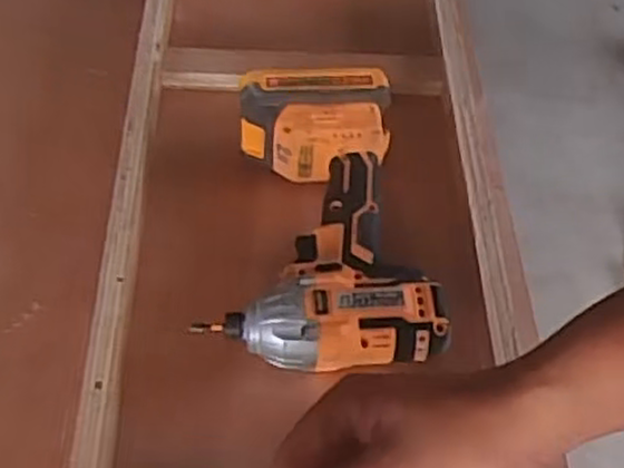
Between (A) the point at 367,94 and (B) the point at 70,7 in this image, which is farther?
(B) the point at 70,7

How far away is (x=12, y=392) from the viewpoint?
0.530 meters

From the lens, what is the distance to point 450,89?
0.687 meters

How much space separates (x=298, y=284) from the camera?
1.765ft

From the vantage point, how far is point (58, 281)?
1.973 ft

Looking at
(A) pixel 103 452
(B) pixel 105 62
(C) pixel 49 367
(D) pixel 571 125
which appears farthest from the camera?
(D) pixel 571 125

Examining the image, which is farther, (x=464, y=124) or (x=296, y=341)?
(x=464, y=124)

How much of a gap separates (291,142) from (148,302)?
0.157m

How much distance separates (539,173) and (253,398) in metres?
1.427

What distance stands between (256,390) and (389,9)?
0.431 meters

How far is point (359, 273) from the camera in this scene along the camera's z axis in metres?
0.558

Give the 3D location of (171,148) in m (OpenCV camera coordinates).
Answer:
(-0.113, -0.068, 0.662)

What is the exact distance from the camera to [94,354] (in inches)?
20.81

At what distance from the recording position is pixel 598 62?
6.868 feet

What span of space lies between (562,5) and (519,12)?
0.495ft

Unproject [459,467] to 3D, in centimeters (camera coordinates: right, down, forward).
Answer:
(6.5, 10.3, 36.1)

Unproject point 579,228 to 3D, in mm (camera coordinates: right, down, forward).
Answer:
(595, -11, 1816)

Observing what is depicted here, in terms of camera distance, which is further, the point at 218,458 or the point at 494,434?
the point at 218,458

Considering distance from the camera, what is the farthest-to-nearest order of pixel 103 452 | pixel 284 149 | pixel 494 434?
pixel 284 149
pixel 103 452
pixel 494 434

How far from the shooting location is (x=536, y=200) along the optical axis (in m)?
1.831

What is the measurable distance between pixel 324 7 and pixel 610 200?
124.4cm

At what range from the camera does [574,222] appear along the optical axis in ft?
5.978

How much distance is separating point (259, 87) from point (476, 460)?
0.353 metres
